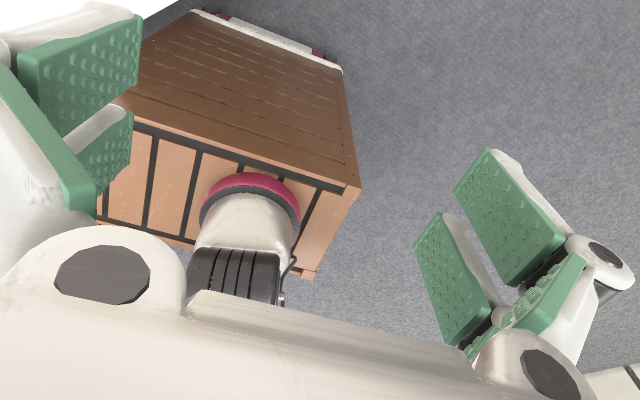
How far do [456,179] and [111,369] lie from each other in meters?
1.762

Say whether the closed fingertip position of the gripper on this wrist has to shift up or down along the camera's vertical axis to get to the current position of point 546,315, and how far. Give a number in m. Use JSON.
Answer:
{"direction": "down", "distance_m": 0.036}

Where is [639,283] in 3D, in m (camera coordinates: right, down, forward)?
(1.816, 0.475, 2.089)

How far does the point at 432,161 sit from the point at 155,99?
124.5 centimetres

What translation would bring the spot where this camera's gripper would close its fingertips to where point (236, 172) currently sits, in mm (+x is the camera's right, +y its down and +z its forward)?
(-141, -32, 515)

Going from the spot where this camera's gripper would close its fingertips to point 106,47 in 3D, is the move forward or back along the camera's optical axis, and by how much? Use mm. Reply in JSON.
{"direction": "back", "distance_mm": 40}

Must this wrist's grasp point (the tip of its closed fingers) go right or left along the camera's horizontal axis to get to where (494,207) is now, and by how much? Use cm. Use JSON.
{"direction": "right", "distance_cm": 5.9}

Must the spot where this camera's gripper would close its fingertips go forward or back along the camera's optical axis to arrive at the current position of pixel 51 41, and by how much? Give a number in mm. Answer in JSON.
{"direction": "back", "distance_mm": 56}

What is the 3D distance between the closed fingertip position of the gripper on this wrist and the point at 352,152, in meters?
0.643

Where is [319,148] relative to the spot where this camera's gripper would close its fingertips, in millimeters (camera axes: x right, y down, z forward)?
(4, -86, 596)

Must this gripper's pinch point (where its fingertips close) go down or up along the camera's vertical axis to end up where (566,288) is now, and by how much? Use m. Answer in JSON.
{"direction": "down", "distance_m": 0.033}

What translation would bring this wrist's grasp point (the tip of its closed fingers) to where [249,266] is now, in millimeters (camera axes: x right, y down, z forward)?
(-90, 106, 368)

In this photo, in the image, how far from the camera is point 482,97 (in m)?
1.443

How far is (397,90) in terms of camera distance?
1.425 meters

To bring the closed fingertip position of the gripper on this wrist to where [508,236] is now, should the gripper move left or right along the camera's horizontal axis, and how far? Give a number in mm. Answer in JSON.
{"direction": "right", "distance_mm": 59}

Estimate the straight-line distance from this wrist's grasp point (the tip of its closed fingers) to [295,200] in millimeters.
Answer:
527

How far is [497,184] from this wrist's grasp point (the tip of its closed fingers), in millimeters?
63

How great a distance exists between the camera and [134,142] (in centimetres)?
60.2

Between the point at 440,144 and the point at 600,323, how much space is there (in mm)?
1772

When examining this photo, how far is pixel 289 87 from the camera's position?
0.925 metres
